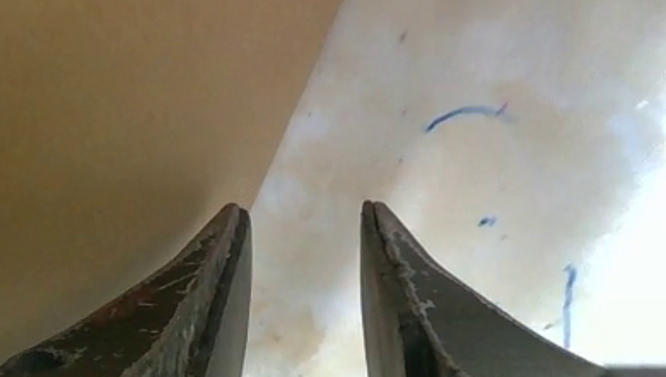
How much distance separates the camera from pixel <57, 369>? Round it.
Roughly 0.07m

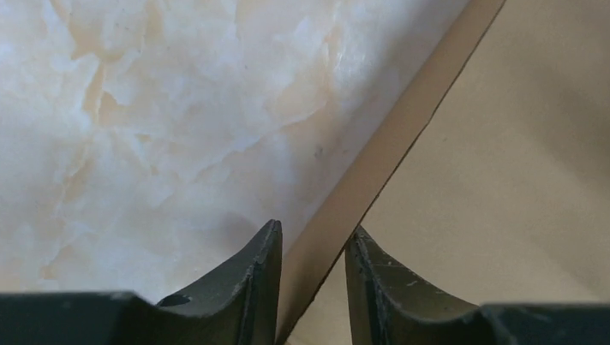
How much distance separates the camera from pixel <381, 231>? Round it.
Roughly 0.18m

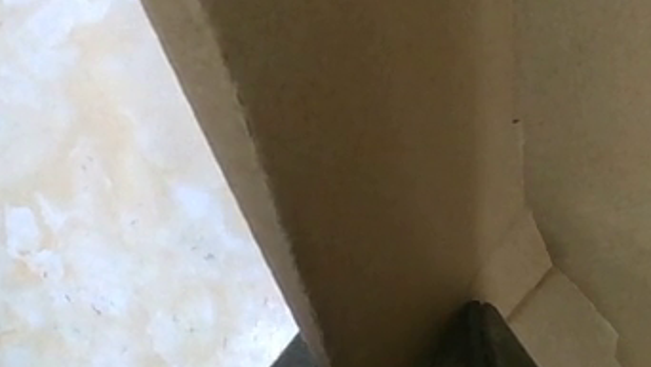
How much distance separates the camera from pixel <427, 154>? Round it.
Roughly 0.12m

